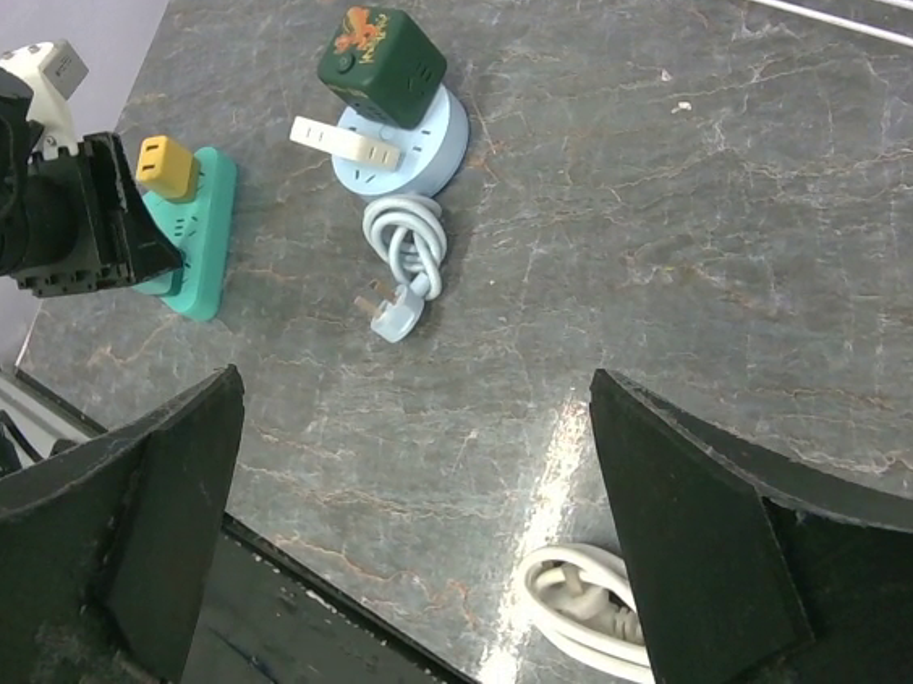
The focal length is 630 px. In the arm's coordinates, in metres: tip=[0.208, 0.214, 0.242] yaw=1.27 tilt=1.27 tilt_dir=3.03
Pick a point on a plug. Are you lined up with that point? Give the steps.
Plug: at (397, 312)
Where the gripper would land if lowered straight down: (641, 463)
Gap right in the image ≈ -0.133 m
Gap up in the image ≈ 0.098 m
Image right, in the arm's axes = (cos(yaw), sin(yaw)) = (cos(1.27), sin(1.27)) = (0.296, 0.955)
Image up, in the arm's axes = (-sin(yaw), cos(yaw)) = (-0.955, 0.296)
Move = gap right * image right + gap up * image up = -0.133 * (0.296, 0.955) + 0.098 * (-0.955, 0.296) = (-0.133, -0.098) m
Goal = tip + move = (0.208, 0.214) + (-0.133, -0.098) = (0.075, 0.116) m
Length of the move = sqrt((-0.133)^2 + (-0.098)^2) = 0.165 m
Lined up (within 0.02 m)? 0.165 >= 0.02, so no
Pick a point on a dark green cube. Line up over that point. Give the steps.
Dark green cube: at (382, 65)
Where the gripper would land if lowered straight down: (641, 463)
Gap right in the image ≈ -0.105 m
Gap up in the image ≈ 0.235 m
Image right, in the arm's axes = (cos(yaw), sin(yaw)) = (cos(1.27), sin(1.27)) = (0.296, 0.955)
Image up, in the arm's axes = (-sin(yaw), cos(yaw)) = (-0.955, 0.296)
Move = gap right * image right + gap up * image up = -0.105 * (0.296, 0.955) + 0.235 * (-0.955, 0.296) = (-0.256, -0.031) m
Goal = tip + move = (0.208, 0.214) + (-0.256, -0.031) = (-0.048, 0.183) m
Length of the move = sqrt((-0.256)^2 + (-0.031)^2) = 0.258 m
Lined up before the move (within 0.02 m)? 0.258 >= 0.02, so no
